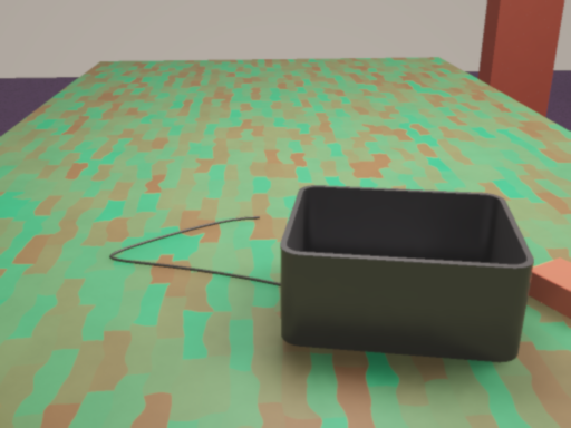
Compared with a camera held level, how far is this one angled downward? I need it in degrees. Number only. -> 23
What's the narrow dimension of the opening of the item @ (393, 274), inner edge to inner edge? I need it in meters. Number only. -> 0.130
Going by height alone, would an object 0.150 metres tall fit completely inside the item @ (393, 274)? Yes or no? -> no
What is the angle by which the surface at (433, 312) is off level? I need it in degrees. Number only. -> 90
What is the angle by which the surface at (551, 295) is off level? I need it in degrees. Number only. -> 90
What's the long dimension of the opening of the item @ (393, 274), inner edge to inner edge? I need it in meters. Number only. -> 0.166
